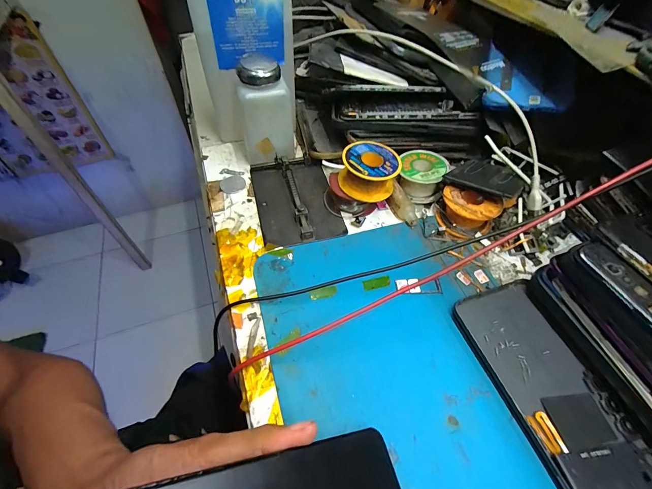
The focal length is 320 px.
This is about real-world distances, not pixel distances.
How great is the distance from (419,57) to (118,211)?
1758 millimetres

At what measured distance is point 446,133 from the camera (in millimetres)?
342

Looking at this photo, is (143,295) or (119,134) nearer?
(143,295)

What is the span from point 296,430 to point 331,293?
0.394ft

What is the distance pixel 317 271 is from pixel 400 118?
18.4 cm

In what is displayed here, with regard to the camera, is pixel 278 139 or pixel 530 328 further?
pixel 278 139

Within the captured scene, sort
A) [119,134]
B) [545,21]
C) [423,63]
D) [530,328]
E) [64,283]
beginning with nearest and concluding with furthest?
[530,328] < [545,21] < [423,63] < [64,283] < [119,134]

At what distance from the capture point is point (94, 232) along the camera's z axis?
1479 mm

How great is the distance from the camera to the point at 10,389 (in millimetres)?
286

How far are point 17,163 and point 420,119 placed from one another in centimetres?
164.3

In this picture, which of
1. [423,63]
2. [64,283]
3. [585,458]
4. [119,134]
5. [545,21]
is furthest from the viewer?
[119,134]

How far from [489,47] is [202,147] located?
1.099ft

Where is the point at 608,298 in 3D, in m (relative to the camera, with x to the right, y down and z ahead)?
(0.178, 0.034, 0.202)

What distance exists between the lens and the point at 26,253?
1385 millimetres

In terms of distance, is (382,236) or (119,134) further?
(119,134)

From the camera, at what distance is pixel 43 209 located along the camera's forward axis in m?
1.435

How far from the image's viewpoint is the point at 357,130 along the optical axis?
0.344 metres

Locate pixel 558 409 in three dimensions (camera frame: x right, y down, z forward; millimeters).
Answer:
(153, 109, 210)

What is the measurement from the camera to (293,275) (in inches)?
10.85

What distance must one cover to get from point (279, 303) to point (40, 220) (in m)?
1.754

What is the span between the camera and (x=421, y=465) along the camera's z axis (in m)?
0.195

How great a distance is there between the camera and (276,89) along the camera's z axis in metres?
0.310

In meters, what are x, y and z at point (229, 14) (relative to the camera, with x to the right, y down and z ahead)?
(-0.089, -0.212, 0.295)
